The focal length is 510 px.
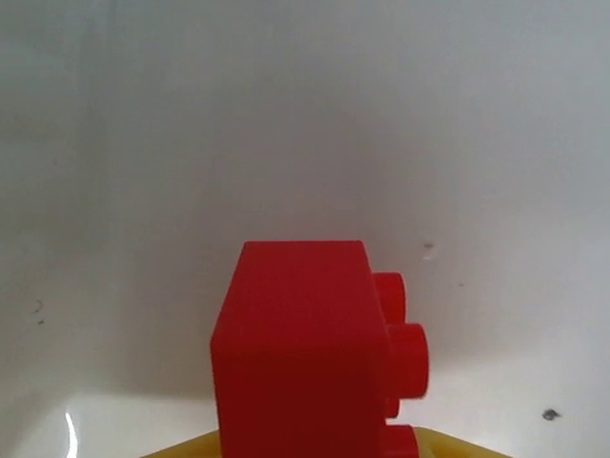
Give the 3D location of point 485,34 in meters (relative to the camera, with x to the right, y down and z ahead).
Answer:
(0.032, -0.035, 0.091)

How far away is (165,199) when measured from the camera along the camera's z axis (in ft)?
0.308

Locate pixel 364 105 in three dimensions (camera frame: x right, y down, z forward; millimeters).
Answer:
(11, -22, 93)

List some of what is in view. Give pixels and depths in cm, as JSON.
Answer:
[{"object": "red brick", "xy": [303, 391], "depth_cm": 5.4}]

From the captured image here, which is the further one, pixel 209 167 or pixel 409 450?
pixel 209 167

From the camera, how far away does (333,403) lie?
0.055 m

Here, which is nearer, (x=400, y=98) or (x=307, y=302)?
(x=307, y=302)

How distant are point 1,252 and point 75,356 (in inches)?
0.94

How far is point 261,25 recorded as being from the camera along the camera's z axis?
0.292 ft

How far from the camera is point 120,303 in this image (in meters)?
0.097

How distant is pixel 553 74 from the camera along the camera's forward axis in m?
0.093

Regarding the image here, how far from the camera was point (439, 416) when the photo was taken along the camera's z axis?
0.106 metres

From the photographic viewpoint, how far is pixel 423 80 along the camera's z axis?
9.2cm

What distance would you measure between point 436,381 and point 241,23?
0.079 metres

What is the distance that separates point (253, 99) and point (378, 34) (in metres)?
0.025

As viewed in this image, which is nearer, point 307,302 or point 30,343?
point 307,302

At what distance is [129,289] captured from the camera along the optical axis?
9.7 cm

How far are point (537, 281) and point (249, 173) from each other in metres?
0.061
